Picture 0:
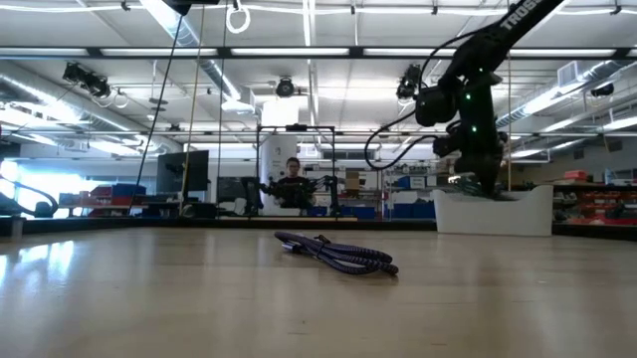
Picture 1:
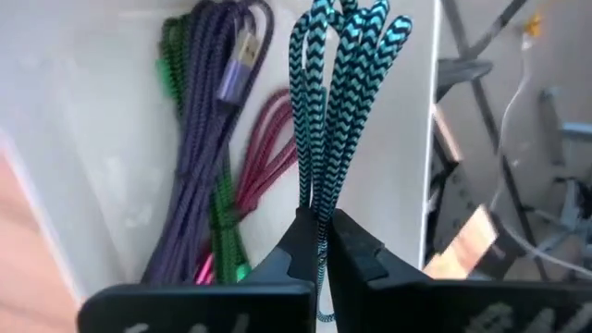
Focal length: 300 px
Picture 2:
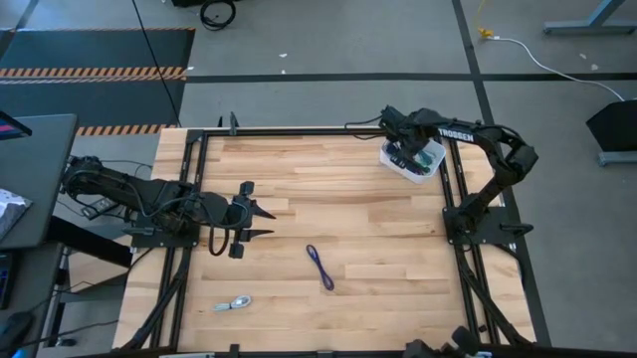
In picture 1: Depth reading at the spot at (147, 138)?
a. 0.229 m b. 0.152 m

b

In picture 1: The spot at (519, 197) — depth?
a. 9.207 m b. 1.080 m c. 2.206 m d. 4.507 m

c

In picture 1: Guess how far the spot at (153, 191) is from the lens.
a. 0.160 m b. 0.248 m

a

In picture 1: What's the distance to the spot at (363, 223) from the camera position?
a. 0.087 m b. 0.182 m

b

